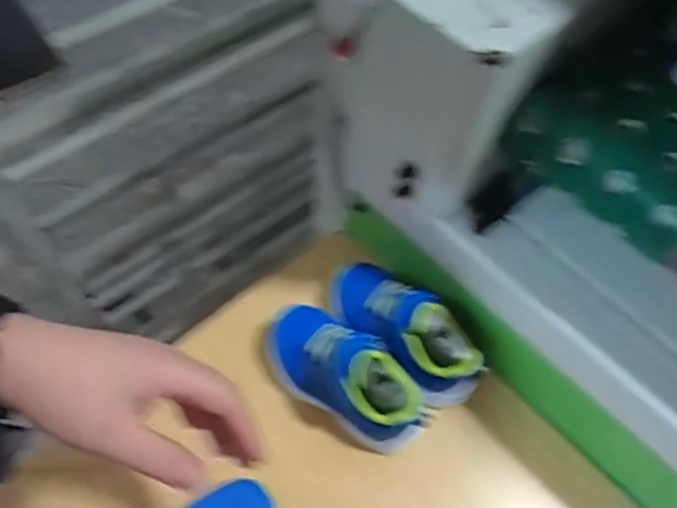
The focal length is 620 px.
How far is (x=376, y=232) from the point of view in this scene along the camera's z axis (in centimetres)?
60.0

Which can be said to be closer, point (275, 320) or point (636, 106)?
point (636, 106)

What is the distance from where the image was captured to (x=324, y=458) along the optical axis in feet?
1.730

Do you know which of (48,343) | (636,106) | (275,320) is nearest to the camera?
(48,343)

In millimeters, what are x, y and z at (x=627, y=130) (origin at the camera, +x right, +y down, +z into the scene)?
(191, -82, 410)

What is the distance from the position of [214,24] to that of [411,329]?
41.6cm

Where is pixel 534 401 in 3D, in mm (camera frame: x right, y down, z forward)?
(166, 125, 527)

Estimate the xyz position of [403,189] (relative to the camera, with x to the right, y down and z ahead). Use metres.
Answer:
(0.053, -0.052, 0.502)

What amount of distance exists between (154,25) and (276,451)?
1.497 ft

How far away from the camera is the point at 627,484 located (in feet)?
1.636

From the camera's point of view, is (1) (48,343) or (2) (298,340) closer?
(1) (48,343)

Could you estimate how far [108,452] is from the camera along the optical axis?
33.2cm

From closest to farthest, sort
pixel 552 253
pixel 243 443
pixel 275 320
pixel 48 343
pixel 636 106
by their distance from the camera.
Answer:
pixel 48 343, pixel 243 443, pixel 636 106, pixel 552 253, pixel 275 320

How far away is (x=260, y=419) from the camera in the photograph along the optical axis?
0.538 meters

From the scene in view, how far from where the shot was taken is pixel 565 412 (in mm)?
517

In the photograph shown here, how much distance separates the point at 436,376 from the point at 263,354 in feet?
0.504

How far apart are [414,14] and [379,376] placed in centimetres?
26.9

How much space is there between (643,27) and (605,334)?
23.5 centimetres

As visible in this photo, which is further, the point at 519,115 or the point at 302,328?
the point at 302,328

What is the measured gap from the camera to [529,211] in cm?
50.0

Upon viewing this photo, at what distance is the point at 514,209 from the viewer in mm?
503

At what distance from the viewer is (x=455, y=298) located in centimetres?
55.4

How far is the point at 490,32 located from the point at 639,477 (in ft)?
1.195
